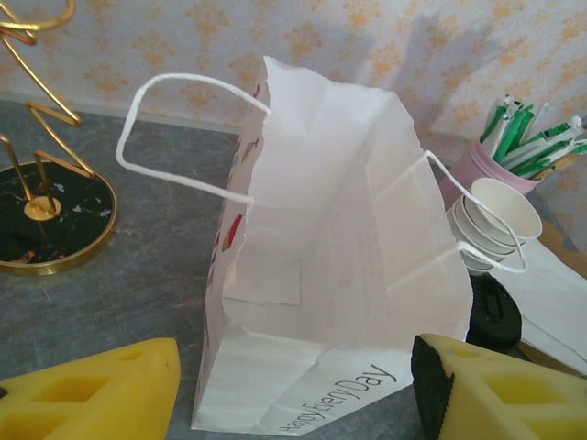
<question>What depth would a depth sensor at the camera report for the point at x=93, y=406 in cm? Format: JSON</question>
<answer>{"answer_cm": 6.1}</answer>
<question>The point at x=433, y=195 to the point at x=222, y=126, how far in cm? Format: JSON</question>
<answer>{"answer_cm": 48.3}</answer>
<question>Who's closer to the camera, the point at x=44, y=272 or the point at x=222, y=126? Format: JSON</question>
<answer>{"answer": "point at x=44, y=272"}</answer>
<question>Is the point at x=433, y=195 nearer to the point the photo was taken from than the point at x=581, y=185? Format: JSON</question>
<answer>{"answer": true}</answer>
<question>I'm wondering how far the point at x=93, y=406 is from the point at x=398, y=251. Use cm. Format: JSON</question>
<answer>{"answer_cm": 21.4}</answer>
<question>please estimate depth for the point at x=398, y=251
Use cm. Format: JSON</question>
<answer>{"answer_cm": 24.5}</answer>
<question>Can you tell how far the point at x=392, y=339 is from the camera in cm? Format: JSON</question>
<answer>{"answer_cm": 22.8}</answer>
